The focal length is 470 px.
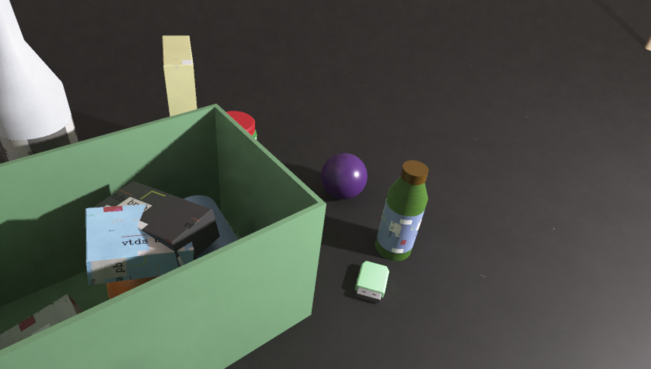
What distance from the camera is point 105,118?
78.3 centimetres

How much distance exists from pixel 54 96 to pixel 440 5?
1209 mm

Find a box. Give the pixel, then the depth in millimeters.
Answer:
(125, 247), 399 millimeters

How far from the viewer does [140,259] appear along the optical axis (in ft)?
1.31

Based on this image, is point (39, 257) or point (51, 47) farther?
point (51, 47)

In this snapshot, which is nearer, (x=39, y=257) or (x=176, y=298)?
(x=176, y=298)

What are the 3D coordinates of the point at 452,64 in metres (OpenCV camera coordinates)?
(0.298, -0.282, 1.093)

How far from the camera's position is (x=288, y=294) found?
0.47 metres

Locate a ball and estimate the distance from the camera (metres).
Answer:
(344, 176), 0.641 metres

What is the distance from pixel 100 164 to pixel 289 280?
226 mm

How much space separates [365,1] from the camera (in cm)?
136.9

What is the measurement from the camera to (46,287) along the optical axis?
517 millimetres

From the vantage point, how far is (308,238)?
0.43 meters

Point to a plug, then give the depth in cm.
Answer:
(371, 281), 55.9 cm

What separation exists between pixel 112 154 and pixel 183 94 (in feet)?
0.46

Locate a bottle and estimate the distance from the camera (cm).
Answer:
(403, 212), 55.0 cm

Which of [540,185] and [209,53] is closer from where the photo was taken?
[540,185]

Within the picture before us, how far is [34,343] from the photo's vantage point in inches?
11.61

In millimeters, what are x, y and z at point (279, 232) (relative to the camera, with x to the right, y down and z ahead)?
(-40, 41, 398)

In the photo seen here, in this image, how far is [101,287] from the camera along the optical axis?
1.722 ft

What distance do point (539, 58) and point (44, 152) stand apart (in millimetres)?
1123
